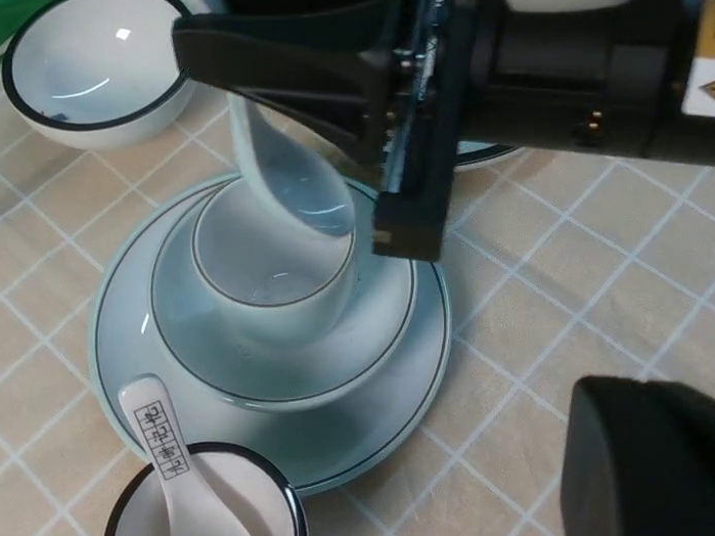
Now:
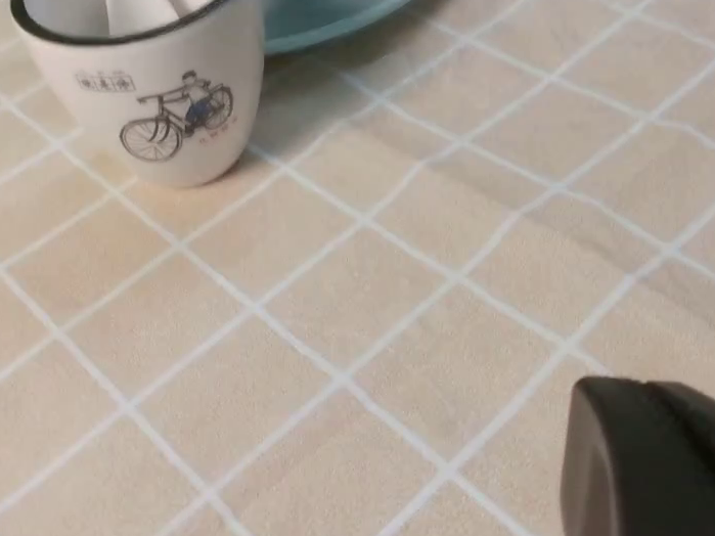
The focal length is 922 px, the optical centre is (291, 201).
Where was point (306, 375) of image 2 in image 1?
out of view
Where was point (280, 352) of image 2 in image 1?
out of view
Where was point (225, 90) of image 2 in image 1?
out of view
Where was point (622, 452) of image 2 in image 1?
on the gripper
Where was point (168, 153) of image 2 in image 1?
out of view
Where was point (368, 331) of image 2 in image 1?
out of view
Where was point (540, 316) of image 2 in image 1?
out of view
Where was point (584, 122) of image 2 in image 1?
out of view
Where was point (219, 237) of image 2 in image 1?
out of view
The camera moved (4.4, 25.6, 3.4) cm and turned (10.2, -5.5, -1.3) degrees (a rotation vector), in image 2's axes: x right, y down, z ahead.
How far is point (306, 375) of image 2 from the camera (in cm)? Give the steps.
Match in image 1: out of view, so can't triangulate
Depth by eye ≈ 25.8 cm
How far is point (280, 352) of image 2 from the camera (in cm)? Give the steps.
Match in image 1: out of view, so can't triangulate
Depth by eye ≈ 26.5 cm
